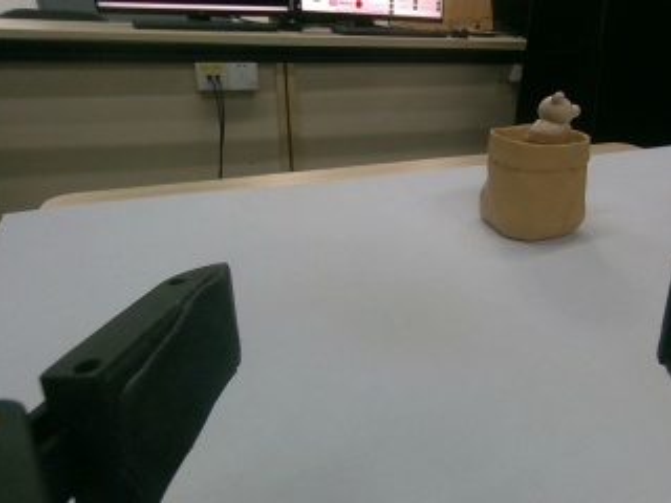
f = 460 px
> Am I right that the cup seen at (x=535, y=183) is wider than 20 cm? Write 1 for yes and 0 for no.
0
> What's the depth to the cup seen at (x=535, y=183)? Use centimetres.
roughly 33.0 cm
